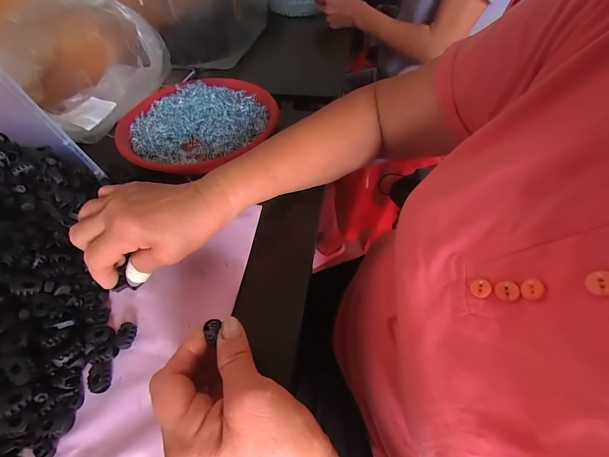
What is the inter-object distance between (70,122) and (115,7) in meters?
0.225

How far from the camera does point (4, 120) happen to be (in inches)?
11.93

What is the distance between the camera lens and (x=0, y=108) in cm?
29.1

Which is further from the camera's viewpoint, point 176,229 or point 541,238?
point 176,229

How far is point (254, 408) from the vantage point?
0.160 meters

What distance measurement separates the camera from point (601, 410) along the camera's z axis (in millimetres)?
116

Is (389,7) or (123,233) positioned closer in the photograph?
(123,233)

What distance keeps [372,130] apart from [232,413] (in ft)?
0.954

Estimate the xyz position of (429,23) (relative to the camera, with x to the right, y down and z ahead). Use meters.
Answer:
(0.276, -0.454, 0.622)

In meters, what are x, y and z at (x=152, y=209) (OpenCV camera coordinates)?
(-0.124, -0.016, 0.231)

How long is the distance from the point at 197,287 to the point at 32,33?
1.501 feet

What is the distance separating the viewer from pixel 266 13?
0.739m

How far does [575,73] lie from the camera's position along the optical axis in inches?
6.45

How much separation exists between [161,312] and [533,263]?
300mm

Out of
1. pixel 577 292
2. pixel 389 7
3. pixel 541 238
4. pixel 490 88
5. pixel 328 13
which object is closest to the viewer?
pixel 577 292

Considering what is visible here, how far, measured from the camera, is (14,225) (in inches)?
10.75

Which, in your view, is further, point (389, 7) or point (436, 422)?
point (389, 7)

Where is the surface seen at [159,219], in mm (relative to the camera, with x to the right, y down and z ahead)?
(-118, -7, 230)

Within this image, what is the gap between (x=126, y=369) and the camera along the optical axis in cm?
24.4

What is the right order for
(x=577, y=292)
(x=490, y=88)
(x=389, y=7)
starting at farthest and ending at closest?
(x=389, y=7), (x=490, y=88), (x=577, y=292)

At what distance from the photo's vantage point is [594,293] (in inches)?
5.44

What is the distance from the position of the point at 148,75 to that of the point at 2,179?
0.263 m

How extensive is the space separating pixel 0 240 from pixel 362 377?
1.273ft
